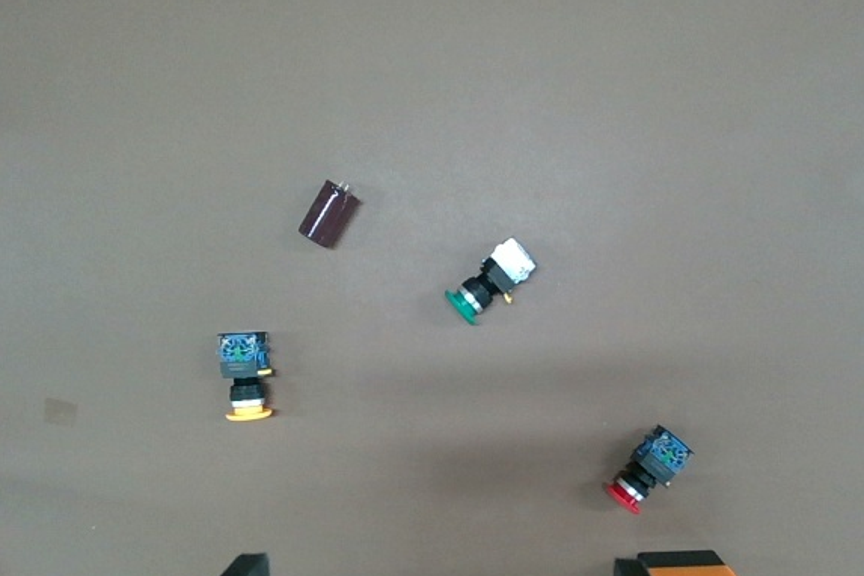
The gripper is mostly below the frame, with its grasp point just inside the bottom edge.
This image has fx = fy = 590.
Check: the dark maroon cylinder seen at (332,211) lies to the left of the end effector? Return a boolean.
true
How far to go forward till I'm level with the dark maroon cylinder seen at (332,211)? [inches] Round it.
About 14 inches along the axis.
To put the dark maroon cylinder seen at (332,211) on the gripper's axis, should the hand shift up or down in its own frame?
It's up.
